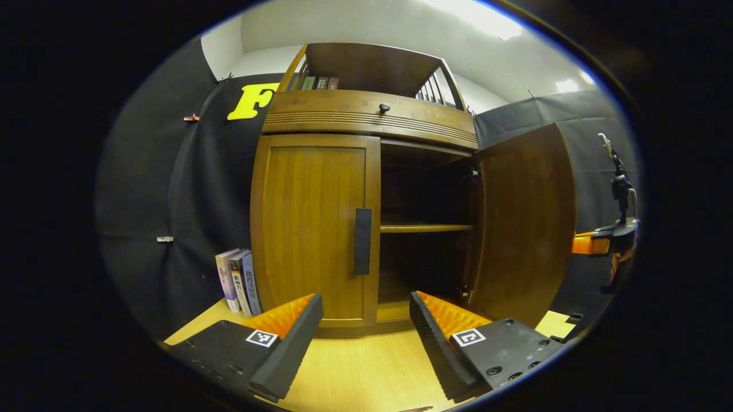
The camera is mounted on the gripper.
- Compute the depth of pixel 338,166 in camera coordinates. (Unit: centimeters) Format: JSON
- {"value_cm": 38.4}
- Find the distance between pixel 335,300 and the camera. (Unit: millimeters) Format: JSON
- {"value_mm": 388}
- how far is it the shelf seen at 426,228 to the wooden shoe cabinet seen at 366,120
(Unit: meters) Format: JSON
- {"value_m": 0.328}
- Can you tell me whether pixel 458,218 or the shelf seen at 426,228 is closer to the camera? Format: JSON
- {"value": "shelf seen at 426,228"}
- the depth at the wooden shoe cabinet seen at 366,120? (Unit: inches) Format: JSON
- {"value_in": 15.5}
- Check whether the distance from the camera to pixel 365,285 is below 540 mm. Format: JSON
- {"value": true}
